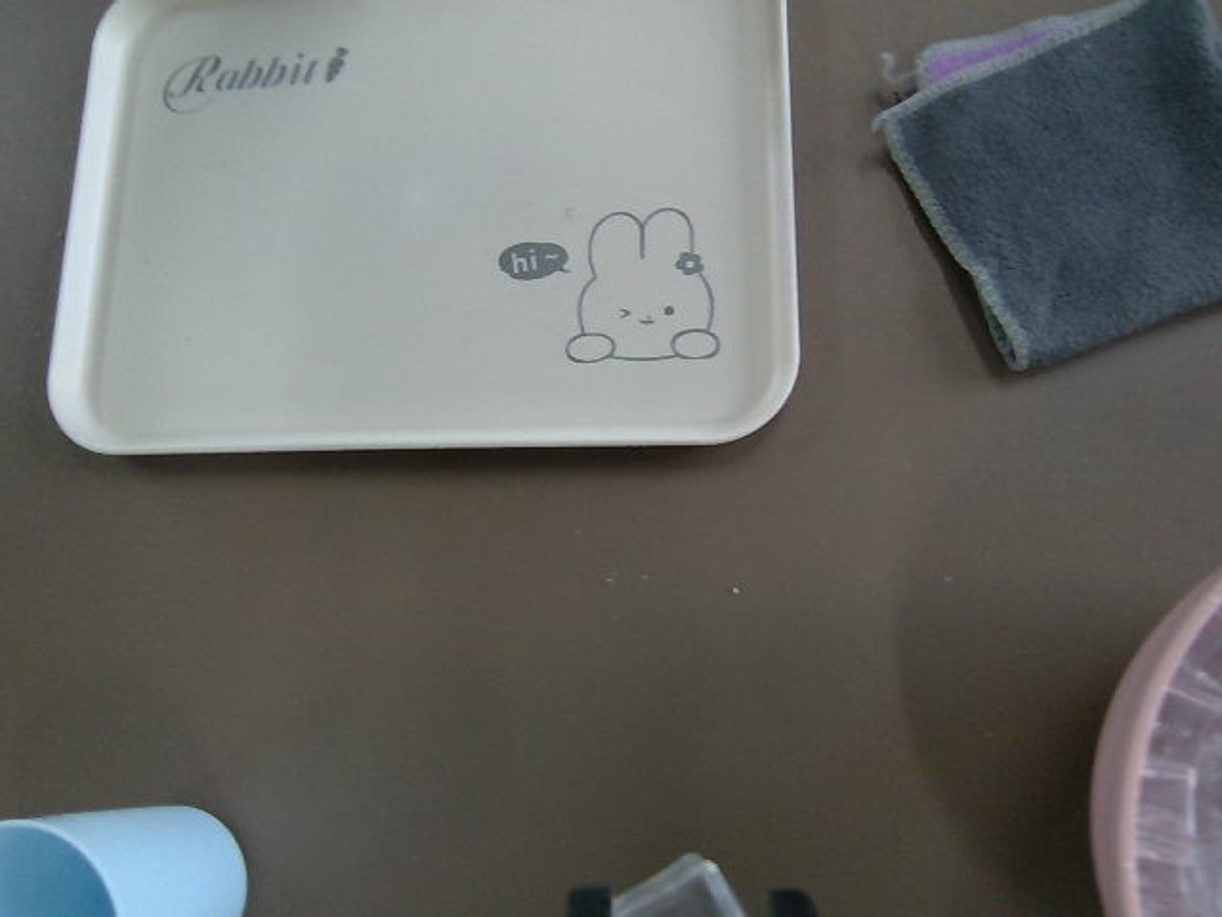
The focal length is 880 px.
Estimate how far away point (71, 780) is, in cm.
34.6
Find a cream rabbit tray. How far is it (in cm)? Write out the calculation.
Location: (371, 224)
Opposite edges: (69, 226), (793, 226)
Apparent size = 793 - 69 = 724 px
Real size ~ 31.0 cm
Depth = focal length * real size / apparent size = 880 * 31.0 / 724 = 37.7 cm
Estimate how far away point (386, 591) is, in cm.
34.3
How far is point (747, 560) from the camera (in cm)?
32.6
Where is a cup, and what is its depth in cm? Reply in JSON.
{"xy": [159, 860], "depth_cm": 28.2}
